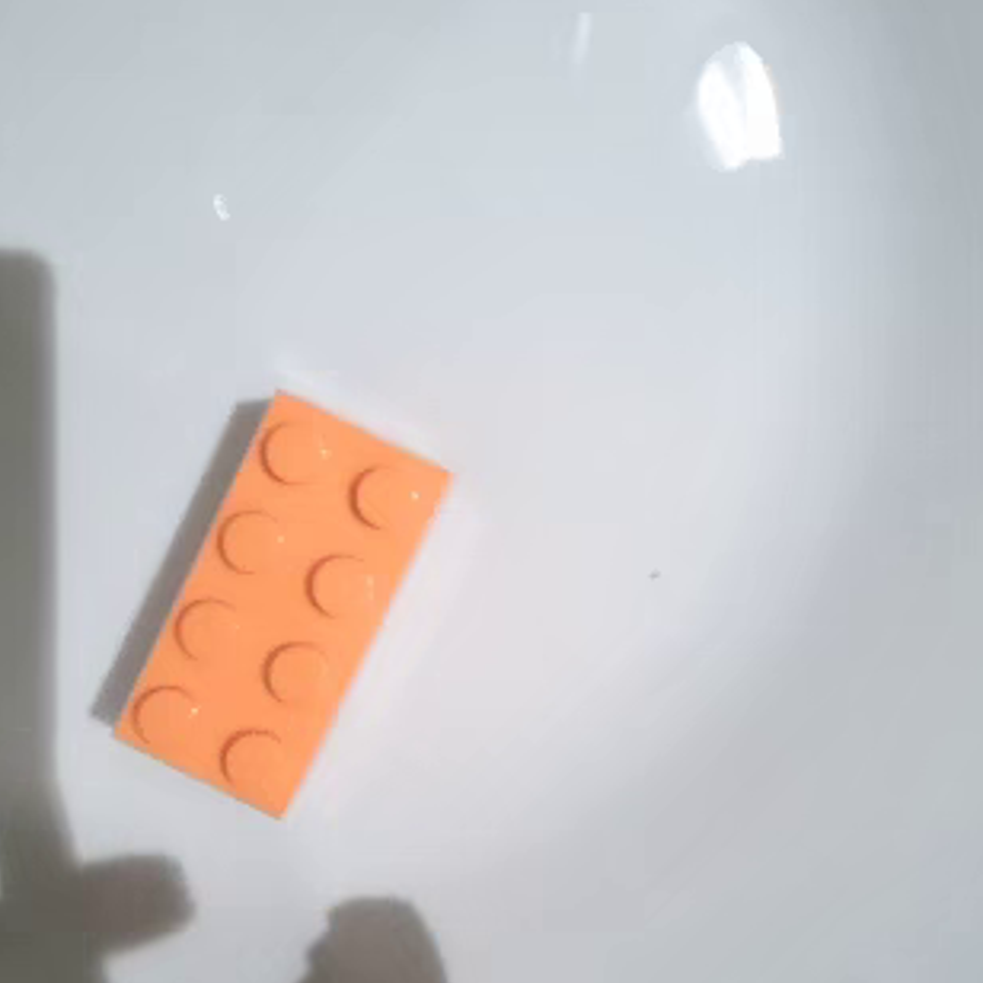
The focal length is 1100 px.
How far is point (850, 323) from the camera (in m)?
0.112
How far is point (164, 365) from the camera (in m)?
0.120
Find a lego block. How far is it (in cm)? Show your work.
Pixel: (292, 601)
Opposite edges: (196, 777), (366, 431)
Apparent size = sqrt((366 - 196)**2 + (777 - 431)**2) = 386 px
Physical size ~ 3.7 cm
Distance from the camera = focal length * physical size / apparent size = 1100 * 3.7 / 386 = 10.5 cm
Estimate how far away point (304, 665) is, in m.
0.106
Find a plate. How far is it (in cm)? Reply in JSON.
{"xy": [952, 448], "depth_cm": 10.8}
